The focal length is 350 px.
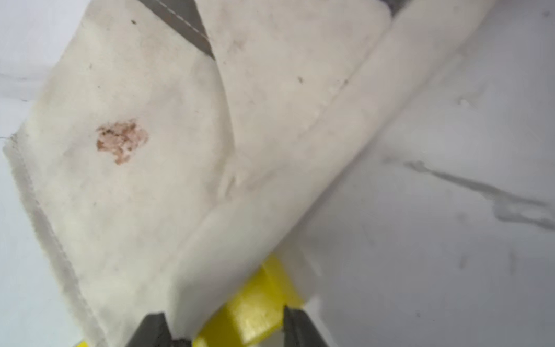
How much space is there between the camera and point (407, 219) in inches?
4.43

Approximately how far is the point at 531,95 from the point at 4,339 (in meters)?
0.223

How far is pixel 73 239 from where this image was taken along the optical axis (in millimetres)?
141

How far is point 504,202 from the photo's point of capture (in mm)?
107

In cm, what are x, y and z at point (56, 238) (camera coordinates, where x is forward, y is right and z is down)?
(14.4, -9.7, 2.7)

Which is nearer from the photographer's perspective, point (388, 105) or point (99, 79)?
point (388, 105)

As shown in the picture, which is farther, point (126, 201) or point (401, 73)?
point (126, 201)

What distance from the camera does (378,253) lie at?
0.114 m

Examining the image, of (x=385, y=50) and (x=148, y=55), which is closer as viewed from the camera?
(x=385, y=50)

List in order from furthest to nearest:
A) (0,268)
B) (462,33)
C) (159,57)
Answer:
(0,268) → (159,57) → (462,33)

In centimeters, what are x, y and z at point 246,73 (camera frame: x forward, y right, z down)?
(11.6, -1.1, -3.2)

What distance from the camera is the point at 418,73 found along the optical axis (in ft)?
0.364

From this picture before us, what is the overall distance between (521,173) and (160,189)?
0.109 meters

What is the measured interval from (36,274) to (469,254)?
169mm

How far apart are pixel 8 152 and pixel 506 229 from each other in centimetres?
20.3

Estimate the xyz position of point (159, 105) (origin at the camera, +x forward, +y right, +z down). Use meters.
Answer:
(0.128, -0.046, -0.024)

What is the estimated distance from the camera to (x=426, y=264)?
11.1 cm

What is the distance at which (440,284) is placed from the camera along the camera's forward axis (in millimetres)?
110

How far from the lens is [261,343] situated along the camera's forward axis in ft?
0.401

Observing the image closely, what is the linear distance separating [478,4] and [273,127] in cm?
6.7

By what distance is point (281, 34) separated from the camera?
0.114 metres

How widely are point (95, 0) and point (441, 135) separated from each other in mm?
151

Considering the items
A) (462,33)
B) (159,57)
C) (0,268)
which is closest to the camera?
(462,33)
